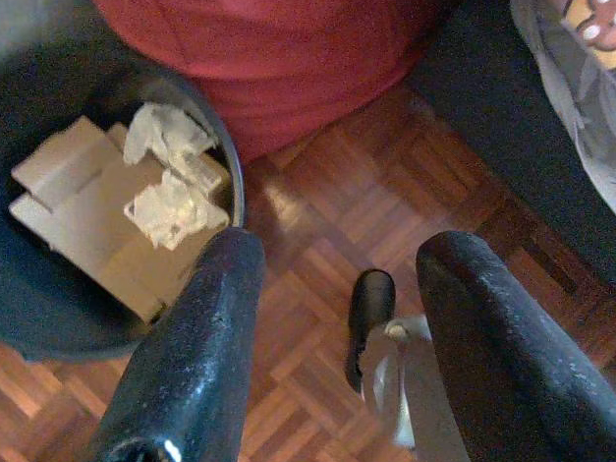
How far does point (580,284) lie from the point of view of this shot?
Answer: 653 mm.
Compute the depth of point (160,153) in camera coordinates.
Answer: 512 mm.
nearer the camera? point (91,217) or point (396,296)
Answer: Point (91,217).
So how far away from us is point (470,163) in this picture?
Answer: 665 mm.
Tell me how far it is between point (60,192) and point (206,268).
Answer: 489 mm.
